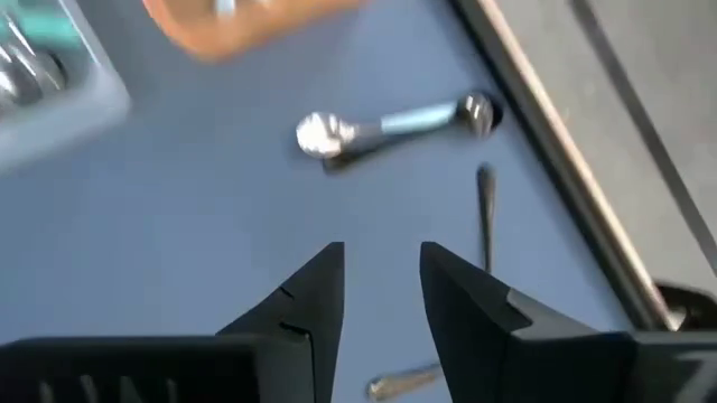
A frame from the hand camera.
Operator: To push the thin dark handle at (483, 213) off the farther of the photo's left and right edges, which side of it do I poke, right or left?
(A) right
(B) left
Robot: (A)
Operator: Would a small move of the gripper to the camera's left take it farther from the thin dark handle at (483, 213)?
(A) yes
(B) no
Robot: (A)
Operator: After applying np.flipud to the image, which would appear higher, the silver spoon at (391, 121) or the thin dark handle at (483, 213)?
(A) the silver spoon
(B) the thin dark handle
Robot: (B)
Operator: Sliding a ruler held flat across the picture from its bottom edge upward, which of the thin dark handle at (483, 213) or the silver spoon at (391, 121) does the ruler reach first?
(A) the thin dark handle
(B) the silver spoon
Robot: (A)
